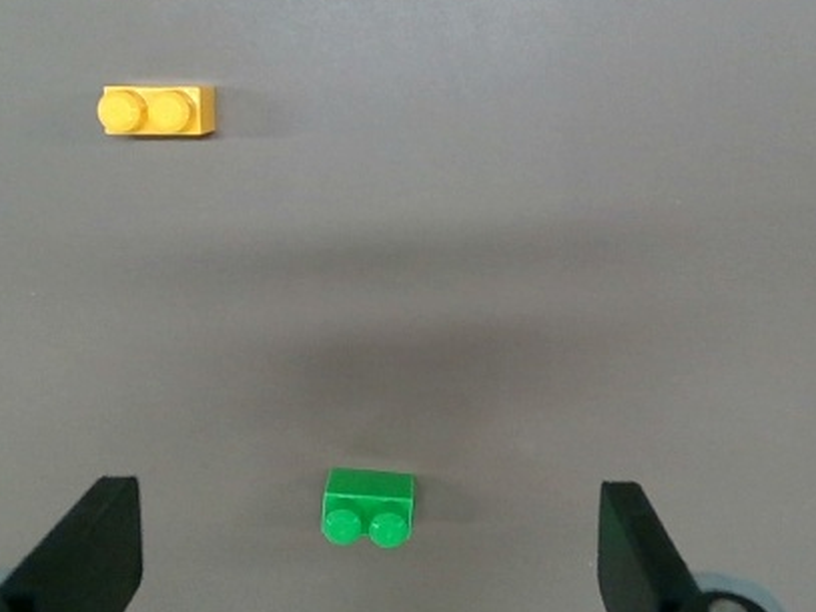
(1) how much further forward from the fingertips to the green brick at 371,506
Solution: Around 14.4 inches to go.
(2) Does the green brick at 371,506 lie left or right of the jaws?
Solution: Left, judging by the image.
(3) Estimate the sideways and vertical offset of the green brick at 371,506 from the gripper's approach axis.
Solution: Shift 1.0 inches left and 7.2 inches down.
